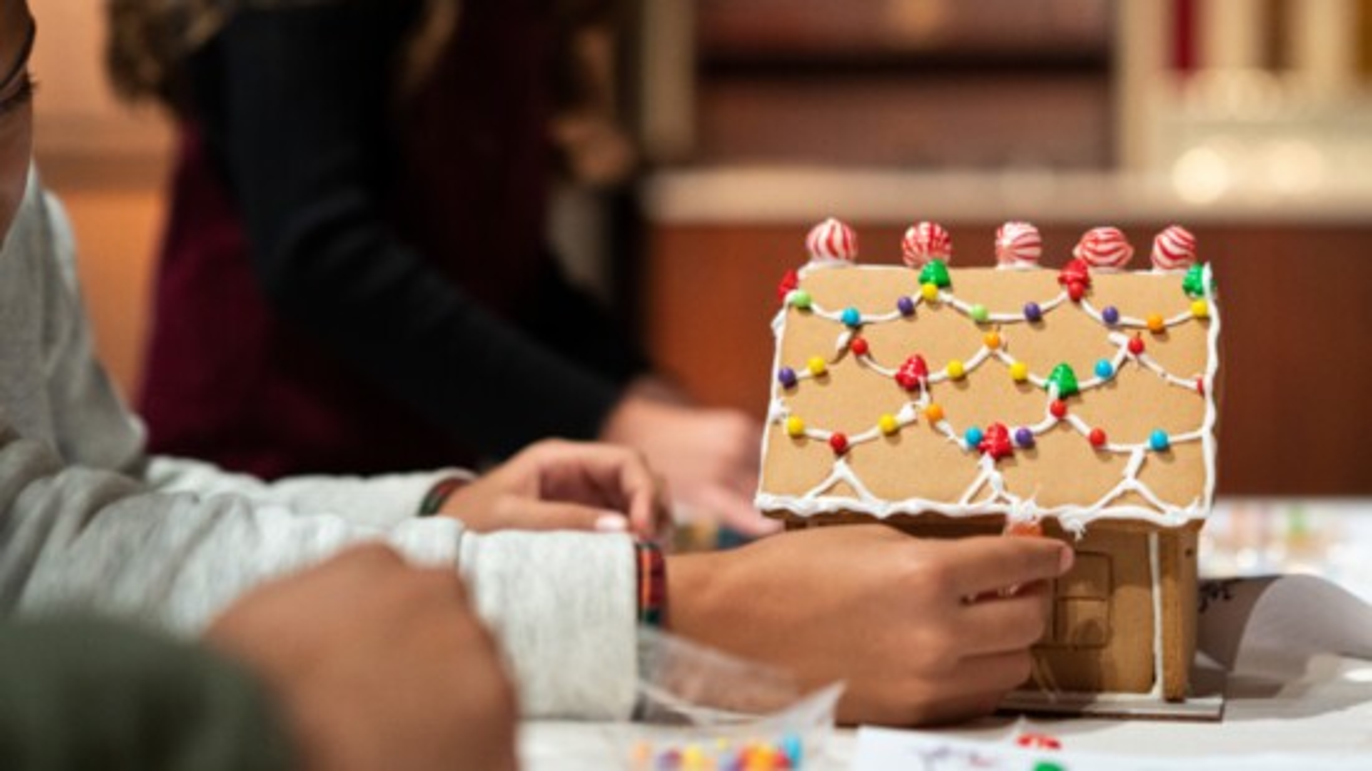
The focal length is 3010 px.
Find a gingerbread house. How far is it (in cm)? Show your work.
Location: (1016, 425)
Edges: (792, 275), (1196, 545)
Size in pixels = √((1196 − 792)² + (545 − 275)²) = 486 px
Physical size ≈ 17.5 cm
Depth = focal length × physical size / size in pixels = 3010 × 17.5 / 486 = 108.4 cm
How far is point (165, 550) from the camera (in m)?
0.997
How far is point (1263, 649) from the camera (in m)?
1.165
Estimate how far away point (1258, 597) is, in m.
1.159
